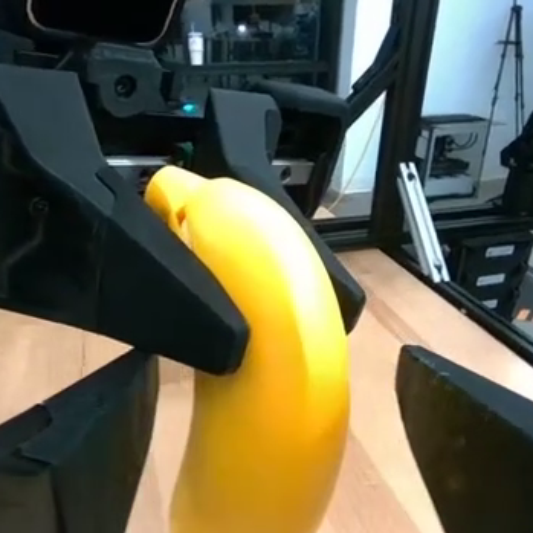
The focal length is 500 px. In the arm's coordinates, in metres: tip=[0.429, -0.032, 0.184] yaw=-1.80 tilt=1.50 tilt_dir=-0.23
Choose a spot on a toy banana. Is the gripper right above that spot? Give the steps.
Toy banana: pixel (257, 474)
Going straight down, the gripper lands at: (279, 365)
Offset right in the image ≈ -0.005 m
Offset up in the image ≈ -0.026 m
Image right, in the arm's axes = (cos(yaw), sin(yaw)) = (cos(-1.80), sin(-1.80)) = (-0.227, -0.974)
Image up, in the arm's axes = (-sin(yaw), cos(yaw)) = (0.974, -0.227)
Move = offset right × image right + offset up × image up = -0.005 × (-0.227, -0.974) + (-0.026) × (0.974, -0.227) = (-0.024, 0.011) m
New position = tip + move = (0.429, -0.032) + (-0.024, 0.011) = (0.405, -0.021) m
Length of the move = √((-0.024)² + 0.011²) = 0.026 m
Lined up (within 0.02 m)? 0.026 ≥ 0.02, so no
